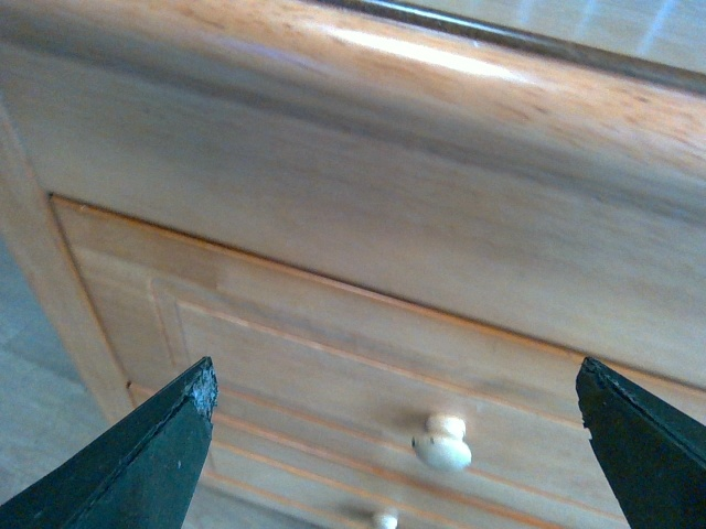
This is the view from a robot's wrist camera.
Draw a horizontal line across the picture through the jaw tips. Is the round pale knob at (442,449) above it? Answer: No.
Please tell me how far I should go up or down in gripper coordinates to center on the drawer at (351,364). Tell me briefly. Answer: You'd move 6 centimetres down.
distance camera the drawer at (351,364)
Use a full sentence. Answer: The drawer at (351,364) has a depth from the camera of 18 centimetres.
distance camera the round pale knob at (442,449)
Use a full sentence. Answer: The round pale knob at (442,449) has a depth from the camera of 19 centimetres.
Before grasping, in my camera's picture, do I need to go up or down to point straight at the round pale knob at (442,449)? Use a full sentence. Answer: To point straight at the round pale knob at (442,449), the robot's hand shifts in its camera picture down.
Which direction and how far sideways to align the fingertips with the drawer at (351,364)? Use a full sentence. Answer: The TCP must translate sideways to align with the drawer at (351,364), by 1 centimetre to the left.
